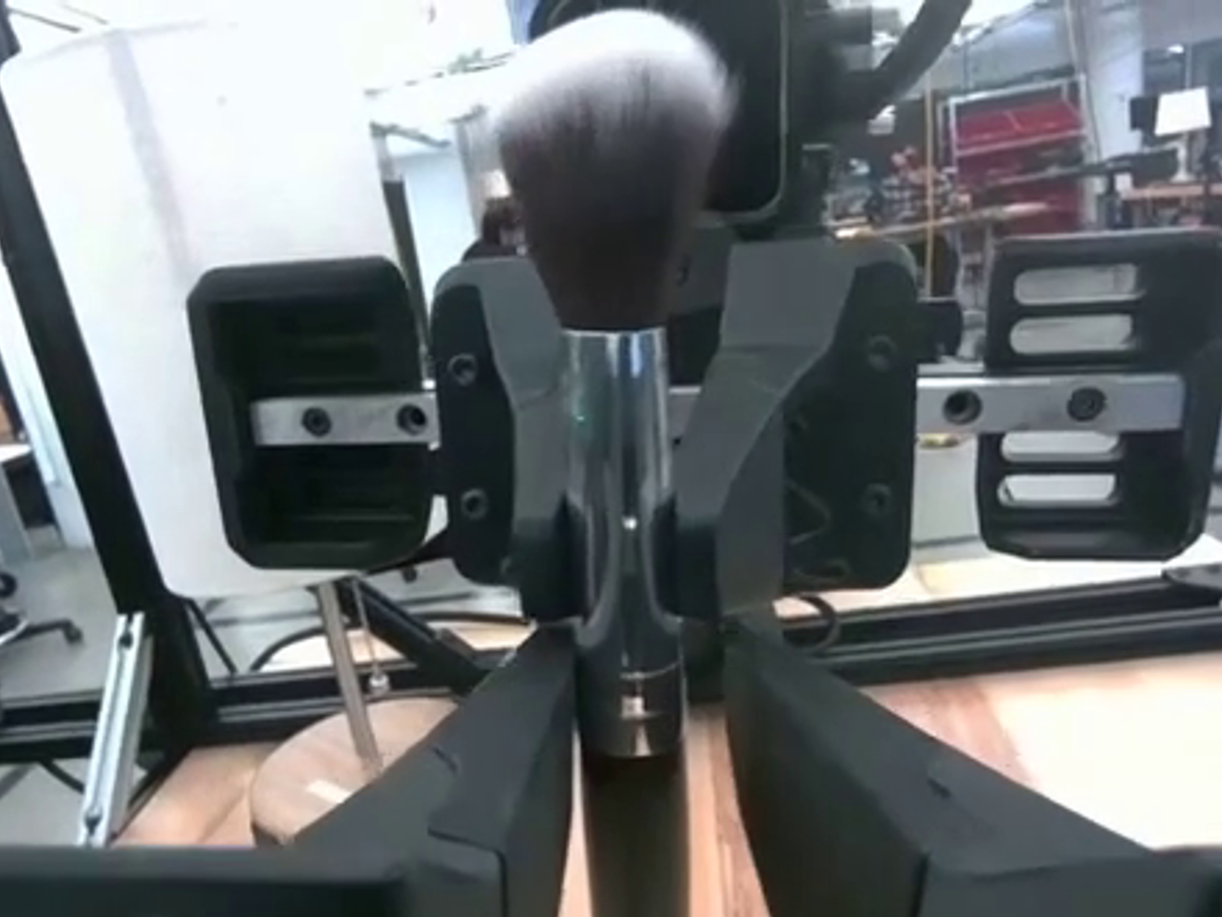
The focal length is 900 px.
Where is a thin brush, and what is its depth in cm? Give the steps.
Location: (612, 112)
Endpoints: (495, 135), (703, 198)
Apparent span = √((703 - 495)² + (198 - 135)²) = 217 px
Real span ≈ 2.1 cm
Distance = focal length × real span / apparent span = 900 × 2.1 / 217 = 8.7 cm
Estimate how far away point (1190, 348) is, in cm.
14.8
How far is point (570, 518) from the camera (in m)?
0.105
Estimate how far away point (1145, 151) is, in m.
3.953
